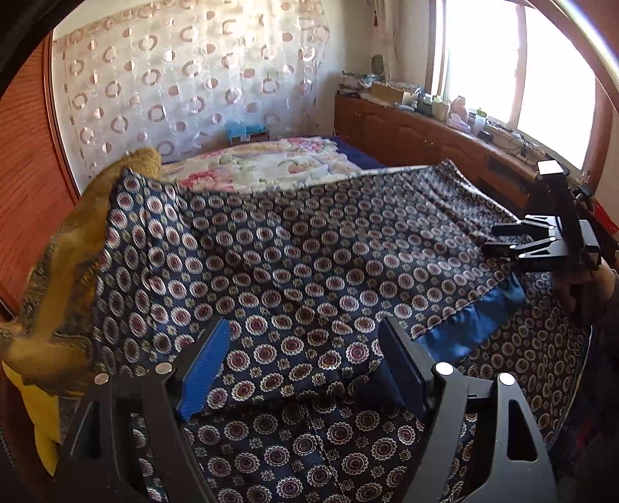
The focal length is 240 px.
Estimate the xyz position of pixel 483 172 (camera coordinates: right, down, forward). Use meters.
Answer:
(1.020, -0.498, 1.004)

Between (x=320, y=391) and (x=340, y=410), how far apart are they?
0.020 meters

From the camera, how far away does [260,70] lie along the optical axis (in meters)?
1.453

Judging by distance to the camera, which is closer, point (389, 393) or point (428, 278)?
point (389, 393)

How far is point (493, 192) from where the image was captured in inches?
38.91

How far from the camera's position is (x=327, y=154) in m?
1.180

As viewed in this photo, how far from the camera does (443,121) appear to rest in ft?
4.180

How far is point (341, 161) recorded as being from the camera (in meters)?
1.122

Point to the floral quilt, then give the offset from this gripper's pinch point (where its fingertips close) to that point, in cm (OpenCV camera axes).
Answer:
(278, 158), offset (-12.4, -54.2, 98.5)

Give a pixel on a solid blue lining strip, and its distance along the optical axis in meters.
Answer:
(476, 313), 0.185 meters

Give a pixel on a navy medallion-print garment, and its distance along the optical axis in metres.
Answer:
(310,251), 0.236 metres

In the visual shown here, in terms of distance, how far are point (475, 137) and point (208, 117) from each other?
1941mm

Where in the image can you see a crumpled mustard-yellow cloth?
(65,271)

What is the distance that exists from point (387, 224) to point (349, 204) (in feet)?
0.184

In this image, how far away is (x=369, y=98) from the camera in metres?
1.567

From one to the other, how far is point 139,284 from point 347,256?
7.52 inches

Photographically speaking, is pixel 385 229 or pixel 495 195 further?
pixel 495 195

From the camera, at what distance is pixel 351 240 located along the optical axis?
0.814 feet

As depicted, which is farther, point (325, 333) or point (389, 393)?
point (325, 333)

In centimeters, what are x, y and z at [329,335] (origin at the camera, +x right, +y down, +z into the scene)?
(2.0, 5.7, 17.6)

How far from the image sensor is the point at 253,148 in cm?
122.2
